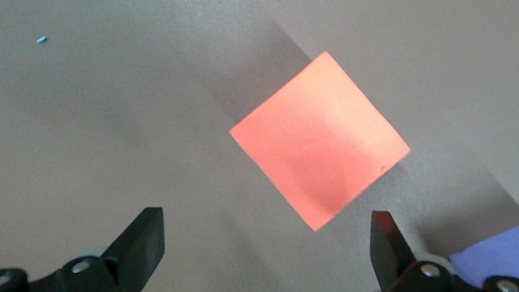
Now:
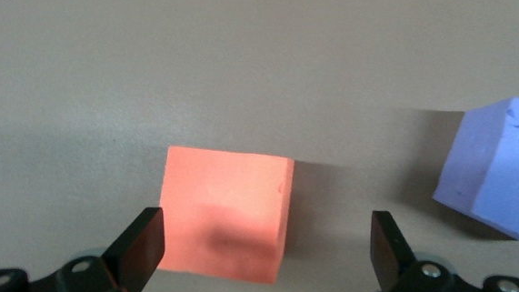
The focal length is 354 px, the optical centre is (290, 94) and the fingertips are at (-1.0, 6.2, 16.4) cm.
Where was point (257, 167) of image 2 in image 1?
[381, 134]
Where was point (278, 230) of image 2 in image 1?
[355, 195]
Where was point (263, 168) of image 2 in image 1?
[384, 139]
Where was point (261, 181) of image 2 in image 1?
[374, 148]
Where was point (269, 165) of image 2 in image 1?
[391, 140]
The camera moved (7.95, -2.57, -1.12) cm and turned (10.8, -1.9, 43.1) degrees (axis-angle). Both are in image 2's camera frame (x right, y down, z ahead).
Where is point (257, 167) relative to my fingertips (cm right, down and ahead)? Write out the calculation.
Match in image 1: (381, 134)
Lens distortion: small
With the camera's turn undone = (381, 134) rotated by (-10.8, 1.9, -43.1) degrees = (422, 117)
Disparity in x = 422 - 257 = 165 px
Pixels from centre = 422 - 290 = 132 px
Depth = (focal length * move right - pixels from centre * move ahead) / disparity = (354 * 7.95 - 132 * (-1.12)) / 165 = (2814.3 - (-147.84)) / 165 = 2962.14 / 165 = 18.0 cm
Right of the camera = (x - centre x) * depth / focal length = (257 - 290) * 18.0 / 354 = -1.7 cm
Down from the camera = (y - centre y) * depth / focal length = (167 - 94) * 18.0 / 354 = 3.7 cm
Offset = (right, down, depth) - fingertips = (-1.7, 3.7, 18.0) - (-1.0, 6.2, 16.4) = (-0.7, -2.5, 1.6) cm
Between the fingers? no
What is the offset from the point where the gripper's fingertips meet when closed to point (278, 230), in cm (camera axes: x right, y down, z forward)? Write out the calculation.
Match in image 1: (355, 195)
Lens distortion: small
With the camera's turn undone = (355, 195) rotated by (-10.8, 1.9, -43.1) degrees = (450, 183)
Disparity in x = 450 - 278 = 172 px
Pixels from centre = 450 - 290 = 160 px
Depth = (focal length * move right - pixels from centre * move ahead) / disparity = (354 * 7.95 - 160 * (-1.12)) / 172 = (2814.3 - (-179.2)) / 172 = 2993.5 / 172 = 17.4 cm
Right of the camera = (x - centre x) * depth / focal length = (278 - 290) * 17.4 / 354 = -0.6 cm
Down from the camera = (y - centre y) * depth / focal length = (230 - 94) * 17.4 / 354 = 6.7 cm
Offset = (right, down, depth) - fingertips = (-0.6, 6.7, 17.4) - (-1.0, 6.2, 16.4) = (0.4, 0.5, 1.0) cm
Between the fingers? maybe
